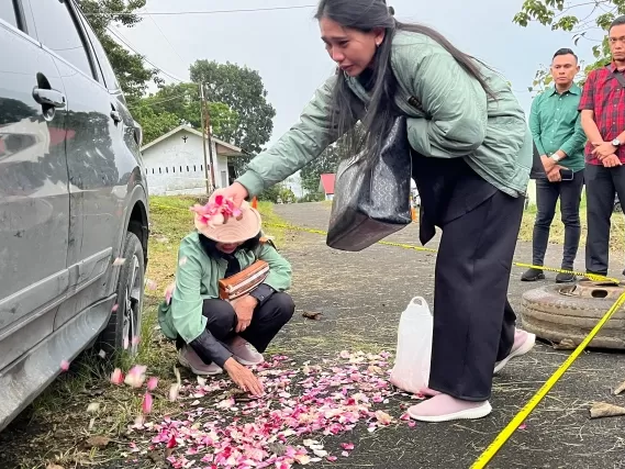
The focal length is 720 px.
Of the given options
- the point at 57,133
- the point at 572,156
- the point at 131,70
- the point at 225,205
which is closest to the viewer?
the point at 57,133

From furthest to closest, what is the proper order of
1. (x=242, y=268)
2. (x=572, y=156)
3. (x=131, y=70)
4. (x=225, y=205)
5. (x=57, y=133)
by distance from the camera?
(x=131, y=70)
(x=572, y=156)
(x=242, y=268)
(x=225, y=205)
(x=57, y=133)

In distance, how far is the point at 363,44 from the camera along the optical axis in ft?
8.22

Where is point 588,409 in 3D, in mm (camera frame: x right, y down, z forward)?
(1119, 709, 2912)

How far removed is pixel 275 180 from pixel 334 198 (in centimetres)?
24

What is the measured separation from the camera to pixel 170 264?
821 centimetres

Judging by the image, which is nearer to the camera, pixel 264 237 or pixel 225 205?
pixel 225 205

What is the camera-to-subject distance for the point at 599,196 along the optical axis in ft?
17.1

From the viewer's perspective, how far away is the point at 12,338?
1944mm

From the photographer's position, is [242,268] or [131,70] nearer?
[242,268]

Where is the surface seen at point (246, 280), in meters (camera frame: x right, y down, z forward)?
(-0.33, 0.23, 3.57)

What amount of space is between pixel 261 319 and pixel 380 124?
135 cm

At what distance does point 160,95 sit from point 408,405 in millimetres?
57223

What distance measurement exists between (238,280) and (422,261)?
524 centimetres

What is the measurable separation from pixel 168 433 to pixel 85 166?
1.07 metres

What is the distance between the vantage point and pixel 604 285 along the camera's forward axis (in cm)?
413

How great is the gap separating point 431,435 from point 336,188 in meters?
1.00

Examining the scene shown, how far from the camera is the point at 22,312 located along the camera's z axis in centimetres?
195

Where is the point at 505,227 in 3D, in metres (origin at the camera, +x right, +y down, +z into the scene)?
(0.75, -0.03, 2.78)

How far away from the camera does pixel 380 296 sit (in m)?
5.98

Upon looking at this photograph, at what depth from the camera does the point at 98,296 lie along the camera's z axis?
3.00 m

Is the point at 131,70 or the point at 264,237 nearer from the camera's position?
the point at 264,237

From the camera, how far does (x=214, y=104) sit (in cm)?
5370
